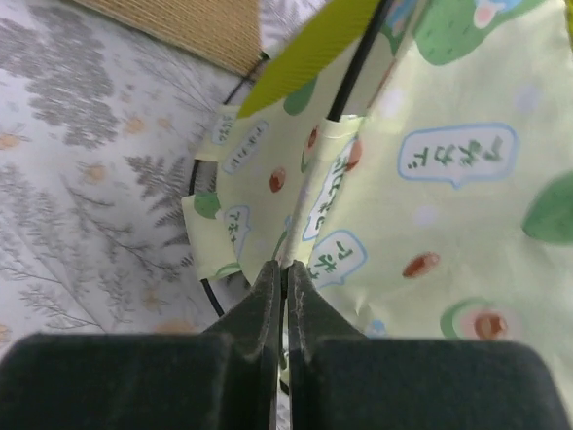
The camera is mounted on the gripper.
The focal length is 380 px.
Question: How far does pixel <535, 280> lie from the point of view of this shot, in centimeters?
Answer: About 15.1 cm from the camera.

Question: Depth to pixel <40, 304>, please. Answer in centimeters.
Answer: I'd say 25.9 cm.

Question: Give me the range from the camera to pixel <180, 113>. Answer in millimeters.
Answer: About 367 mm from the camera.

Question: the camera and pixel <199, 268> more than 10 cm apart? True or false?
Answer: True

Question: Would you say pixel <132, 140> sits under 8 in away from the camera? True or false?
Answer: False

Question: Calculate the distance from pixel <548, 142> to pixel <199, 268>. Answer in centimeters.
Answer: Just about 24.1 cm.

